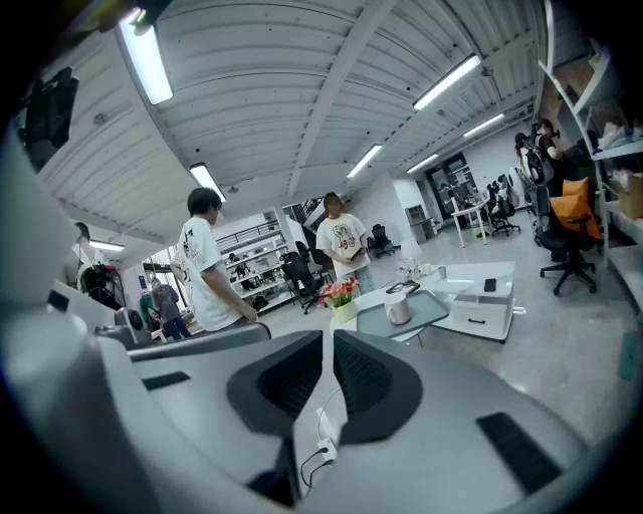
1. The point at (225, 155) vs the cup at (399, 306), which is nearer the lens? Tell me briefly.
The cup at (399, 306), it seems.
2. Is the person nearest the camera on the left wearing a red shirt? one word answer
No
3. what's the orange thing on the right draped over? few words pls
a dark office chair
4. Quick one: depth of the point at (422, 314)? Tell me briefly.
The point at (422, 314) sits about 0.47 m away.
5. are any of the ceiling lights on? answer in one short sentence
Yes, several ceiling lights are on.
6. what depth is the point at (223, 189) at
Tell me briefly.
I'd say 2.45 m.
